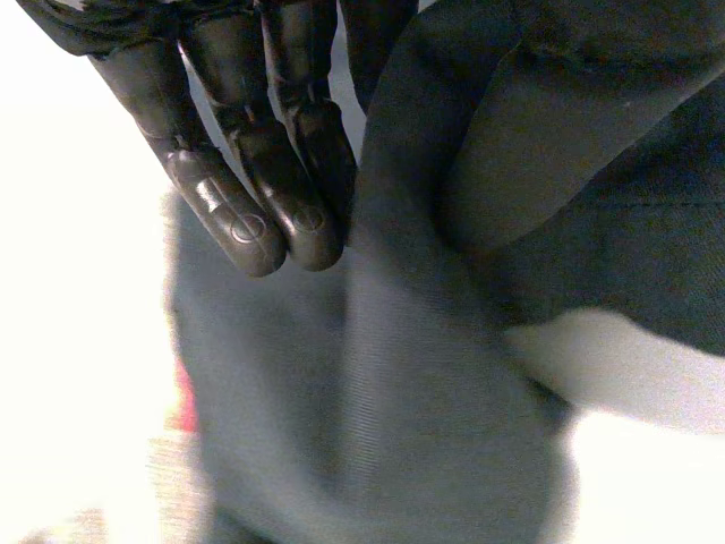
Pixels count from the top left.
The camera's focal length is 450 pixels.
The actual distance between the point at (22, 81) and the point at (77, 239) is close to 0.20 meters.
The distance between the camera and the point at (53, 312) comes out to 0.57 meters.
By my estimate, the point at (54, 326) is 0.57 meters from the camera.
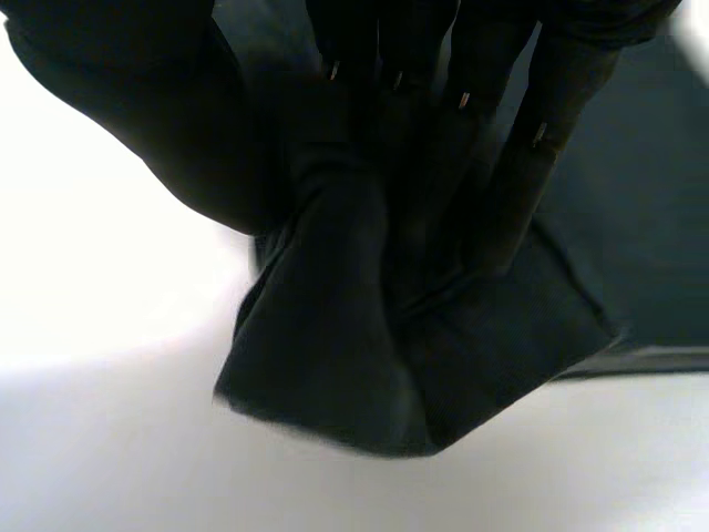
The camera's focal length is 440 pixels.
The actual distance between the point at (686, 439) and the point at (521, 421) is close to 0.13 meters.
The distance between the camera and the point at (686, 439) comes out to 0.33 meters.
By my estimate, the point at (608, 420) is 0.33 meters from the camera.
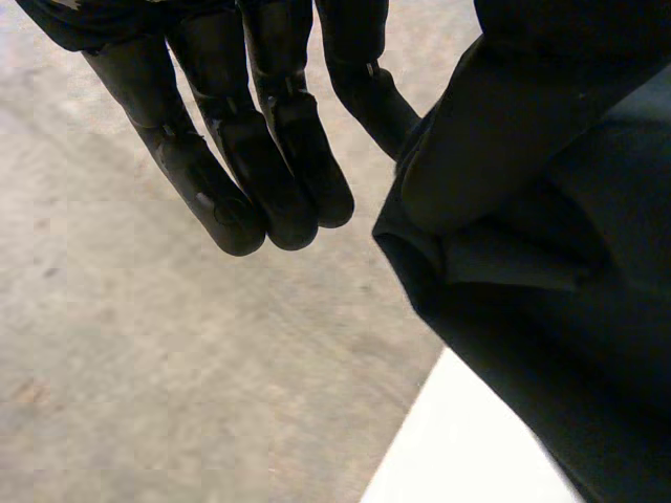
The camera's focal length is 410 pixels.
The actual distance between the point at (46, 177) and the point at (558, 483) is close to 0.65 meters.
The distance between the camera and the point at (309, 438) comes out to 0.55 meters.
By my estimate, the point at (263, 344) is 0.55 meters from the camera.
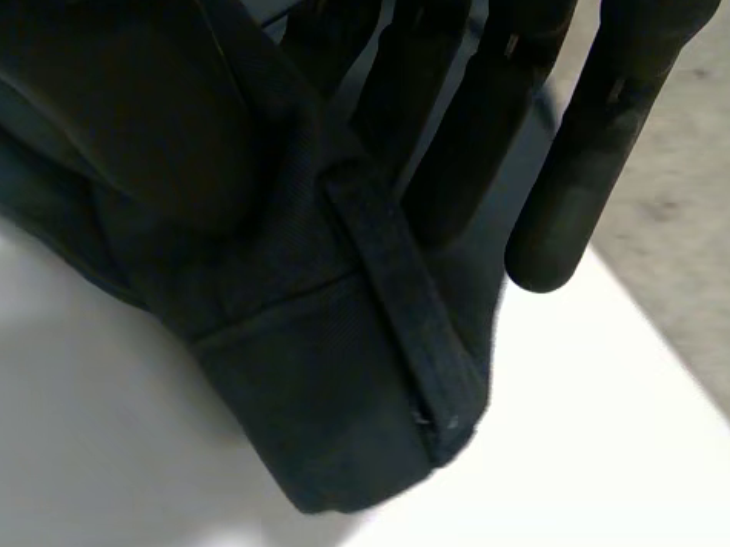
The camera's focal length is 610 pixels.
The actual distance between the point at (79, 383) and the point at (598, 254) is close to 0.50 meters.
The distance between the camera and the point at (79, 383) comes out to 0.24 meters.
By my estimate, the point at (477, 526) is 0.33 meters from the camera.
